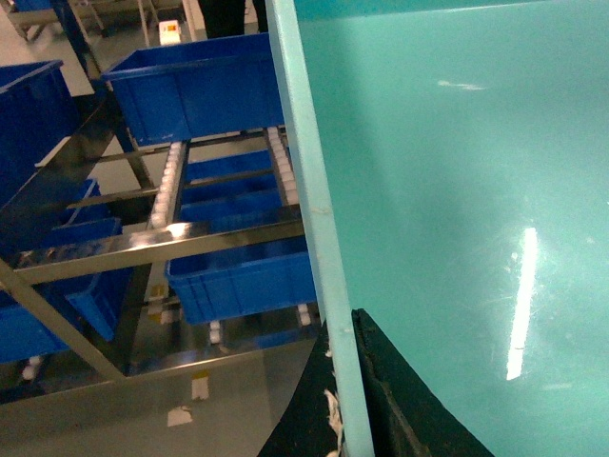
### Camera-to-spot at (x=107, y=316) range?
Approximately 86.7 centimetres

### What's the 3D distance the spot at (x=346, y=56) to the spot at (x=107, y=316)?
Approximately 87.5 centimetres

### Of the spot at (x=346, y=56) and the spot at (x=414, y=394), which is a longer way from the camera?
The spot at (x=346, y=56)

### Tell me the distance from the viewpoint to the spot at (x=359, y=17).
Approximately 18.3 centimetres

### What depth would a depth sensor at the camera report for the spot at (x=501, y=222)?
Approximately 17.5 centimetres

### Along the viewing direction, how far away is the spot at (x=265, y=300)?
Approximately 86.4 centimetres

